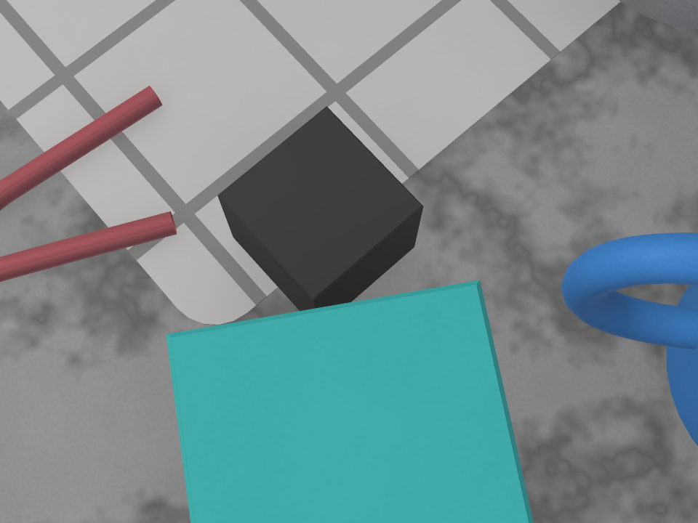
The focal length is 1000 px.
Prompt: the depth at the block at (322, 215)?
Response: 23.3 cm or so.

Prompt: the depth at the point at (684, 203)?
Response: 27.1 cm or so.

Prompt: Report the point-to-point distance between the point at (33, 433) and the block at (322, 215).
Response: 9.4 cm or so.

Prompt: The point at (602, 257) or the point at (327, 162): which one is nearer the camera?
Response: Looks like the point at (602, 257).

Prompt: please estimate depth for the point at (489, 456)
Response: That's 19.0 cm.

